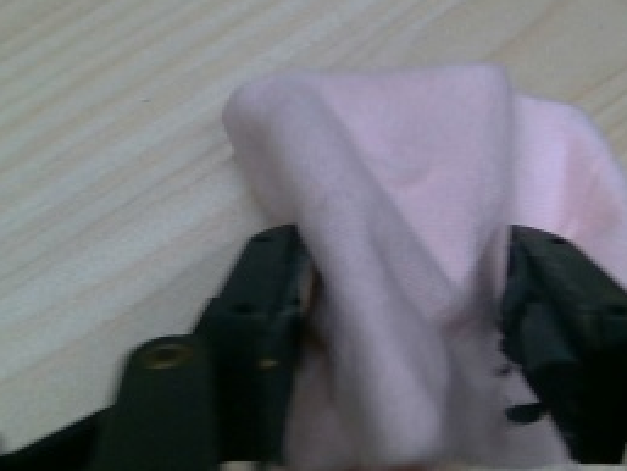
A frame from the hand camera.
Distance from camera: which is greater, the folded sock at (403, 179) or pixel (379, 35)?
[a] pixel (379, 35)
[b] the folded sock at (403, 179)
a
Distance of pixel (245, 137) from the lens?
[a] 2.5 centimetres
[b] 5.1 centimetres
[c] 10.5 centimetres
c
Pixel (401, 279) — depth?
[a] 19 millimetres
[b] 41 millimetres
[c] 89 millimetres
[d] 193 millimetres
c
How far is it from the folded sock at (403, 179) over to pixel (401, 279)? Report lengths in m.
0.019 metres
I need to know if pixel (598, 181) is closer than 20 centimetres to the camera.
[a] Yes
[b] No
a
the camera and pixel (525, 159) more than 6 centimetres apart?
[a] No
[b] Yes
b
